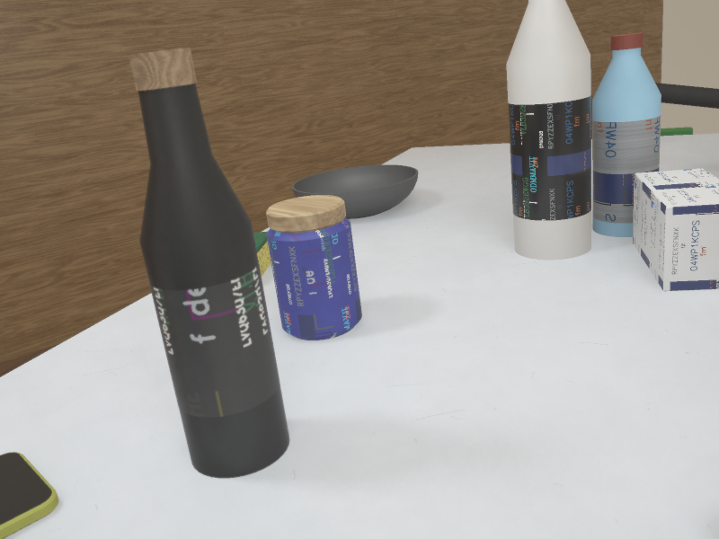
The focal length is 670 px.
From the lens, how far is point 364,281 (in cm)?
65.9

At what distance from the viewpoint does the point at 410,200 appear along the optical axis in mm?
951

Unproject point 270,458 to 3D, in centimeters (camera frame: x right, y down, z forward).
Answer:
(-5.2, 10.9, 38.6)

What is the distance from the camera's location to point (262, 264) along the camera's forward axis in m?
0.712

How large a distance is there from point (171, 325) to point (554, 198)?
16.14 inches

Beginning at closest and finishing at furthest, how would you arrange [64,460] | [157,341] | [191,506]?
[191,506] → [64,460] → [157,341]

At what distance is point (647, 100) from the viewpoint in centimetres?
64.7

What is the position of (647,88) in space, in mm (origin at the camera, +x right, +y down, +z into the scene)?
(279, -175, 648)

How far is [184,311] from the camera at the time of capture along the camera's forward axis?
347 mm

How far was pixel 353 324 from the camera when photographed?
0.545m

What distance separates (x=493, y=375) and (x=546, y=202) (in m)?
0.242

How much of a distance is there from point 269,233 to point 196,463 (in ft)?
0.666

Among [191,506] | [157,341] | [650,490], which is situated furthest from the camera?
[157,341]

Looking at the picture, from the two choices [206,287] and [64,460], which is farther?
[64,460]

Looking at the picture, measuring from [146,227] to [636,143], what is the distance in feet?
1.658

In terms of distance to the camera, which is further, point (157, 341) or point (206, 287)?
point (157, 341)

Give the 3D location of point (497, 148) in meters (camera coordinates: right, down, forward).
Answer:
(0.259, -0.227, 1.258)

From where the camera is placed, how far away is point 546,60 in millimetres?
594

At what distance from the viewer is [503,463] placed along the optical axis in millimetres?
363

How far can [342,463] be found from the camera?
380 millimetres

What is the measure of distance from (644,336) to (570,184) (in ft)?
0.640

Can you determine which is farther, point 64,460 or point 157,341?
point 157,341

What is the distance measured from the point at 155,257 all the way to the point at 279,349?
208mm
